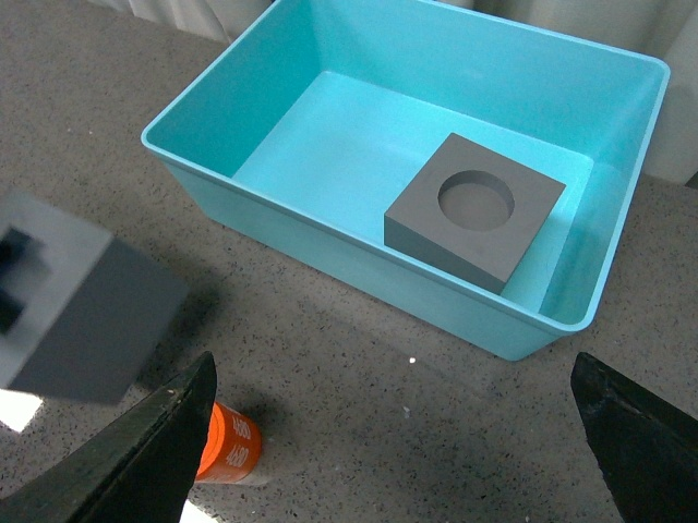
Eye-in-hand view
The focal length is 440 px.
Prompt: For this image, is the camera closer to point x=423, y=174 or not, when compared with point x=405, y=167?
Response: Yes.

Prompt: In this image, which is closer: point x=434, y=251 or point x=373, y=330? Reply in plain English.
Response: Measured from the camera, the closer of point x=434, y=251 and point x=373, y=330 is point x=434, y=251.

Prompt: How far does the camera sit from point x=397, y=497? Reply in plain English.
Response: Measured from the camera, point x=397, y=497 is 11.1 in away.

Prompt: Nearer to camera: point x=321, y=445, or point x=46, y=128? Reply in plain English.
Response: Out of point x=321, y=445 and point x=46, y=128, closest to the camera is point x=321, y=445.

